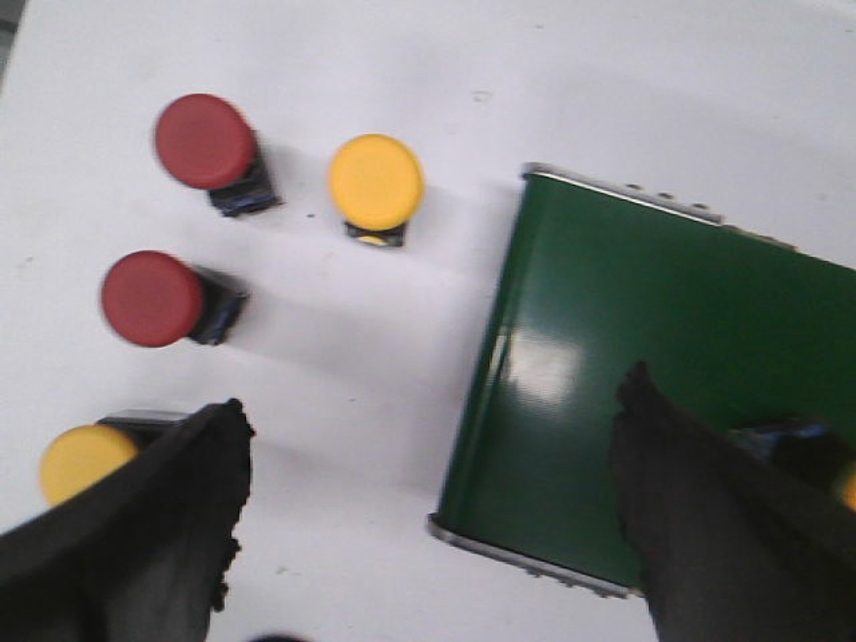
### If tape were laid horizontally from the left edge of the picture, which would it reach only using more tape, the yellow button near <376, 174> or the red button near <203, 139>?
the yellow button

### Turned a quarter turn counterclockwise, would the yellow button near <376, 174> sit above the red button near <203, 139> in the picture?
yes

